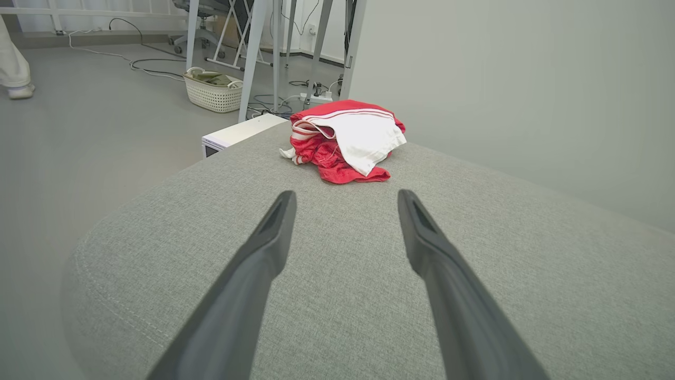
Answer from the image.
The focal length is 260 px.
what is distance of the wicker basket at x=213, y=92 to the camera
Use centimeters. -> 127.8 cm
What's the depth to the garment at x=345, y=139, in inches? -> 13.9 in
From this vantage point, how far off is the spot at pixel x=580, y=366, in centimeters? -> 19.4 cm
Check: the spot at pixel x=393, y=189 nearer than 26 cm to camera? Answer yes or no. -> no
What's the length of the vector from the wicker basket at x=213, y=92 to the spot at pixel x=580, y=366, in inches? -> 58.1 in
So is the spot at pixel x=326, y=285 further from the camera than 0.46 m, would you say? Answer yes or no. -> no
